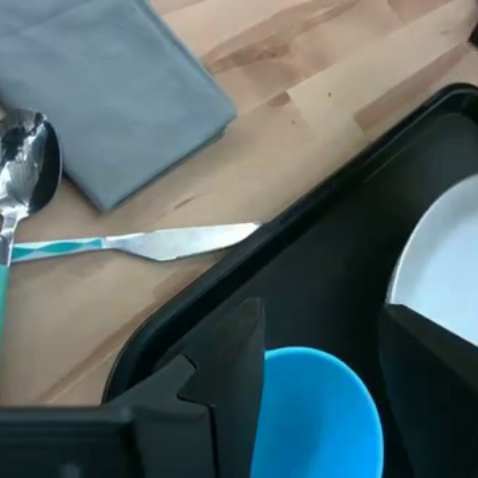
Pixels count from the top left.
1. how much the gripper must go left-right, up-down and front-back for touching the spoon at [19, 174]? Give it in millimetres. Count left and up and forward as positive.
151, 13, 128
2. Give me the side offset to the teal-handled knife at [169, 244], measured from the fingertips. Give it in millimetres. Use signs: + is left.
81
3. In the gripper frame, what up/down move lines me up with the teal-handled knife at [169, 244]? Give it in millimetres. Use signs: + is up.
-35
